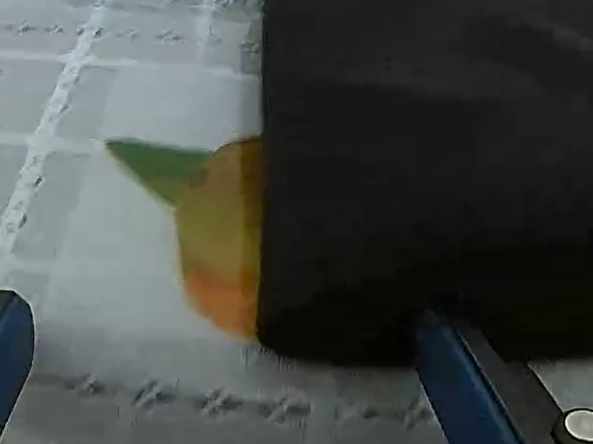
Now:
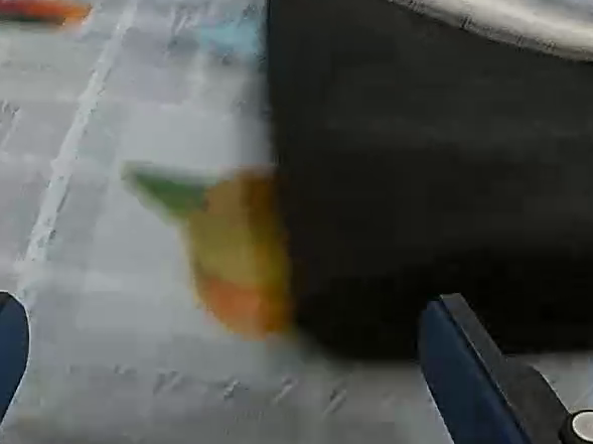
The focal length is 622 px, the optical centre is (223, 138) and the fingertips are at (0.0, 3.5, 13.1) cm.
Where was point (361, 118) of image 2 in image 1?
[360, 69]
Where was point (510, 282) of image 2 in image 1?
[520, 269]
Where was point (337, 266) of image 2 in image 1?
[324, 254]
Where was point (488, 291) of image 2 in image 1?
[496, 281]
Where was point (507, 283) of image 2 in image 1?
[517, 271]
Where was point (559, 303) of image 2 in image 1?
[578, 295]
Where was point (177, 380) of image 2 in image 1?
[159, 388]
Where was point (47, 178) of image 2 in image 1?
[23, 157]
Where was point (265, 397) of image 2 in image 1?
[258, 409]
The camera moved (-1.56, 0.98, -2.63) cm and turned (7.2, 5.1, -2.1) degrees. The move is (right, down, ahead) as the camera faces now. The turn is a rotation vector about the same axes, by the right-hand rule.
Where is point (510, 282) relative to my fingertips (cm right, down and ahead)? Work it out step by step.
Match in image 1: (520, 269)
Lens distortion: significant, but it mostly cancels in the depth
With the camera's turn undone = (520, 269) rotated by (-7.2, -5.1, 2.1) degrees = (457, 357)
Parallax in y = 357 - 282 = 75 px
Pixels from centre = 357 - 138 = 219 px
Depth = (focal length * move down - pixels from centre * move ahead) / parallax = (622 * 0.98 - 219 * (-2.63)) / 75 = (609.56 - (-575.97)) / 75 = 1185.53 / 75 = 15.8 cm
Right of the camera: about 8.0 cm
Down from the camera: about 4.1 cm
From the fingertips = (right, down, depth) - fingertips = (8.0, 4.1, 15.8) - (0.0, 3.5, 13.1) = (8.0, 0.6, 2.7) cm
Between the fingers? no
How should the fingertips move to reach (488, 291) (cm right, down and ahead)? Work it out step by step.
Match in image 1: (496, 281)
Lens distortion: significant, but it mostly cancels in the depth
With the camera's turn undone = (496, 281) rotated by (-7.2, -5.1, 2.1) degrees = (434, 369)
Parallax in y = 369 - 291 = 78 px
Pixels from centre = 369 - 138 = 231 px
Depth = (focal length * move down - pixels from centre * move ahead) / parallax = (622 * 0.98 - 231 * (-2.63)) / 78 = (609.56 - (-607.53)) / 78 = 1217.09 / 78 = 15.6 cm
Right of the camera: about 7.3 cm
Down from the camera: about 4.2 cm
From the fingertips = (right, down, depth) - fingertips = (7.3, 4.2, 15.6) - (0.0, 3.5, 13.1) = (7.3, 0.7, 2.5) cm
Between the fingers? no
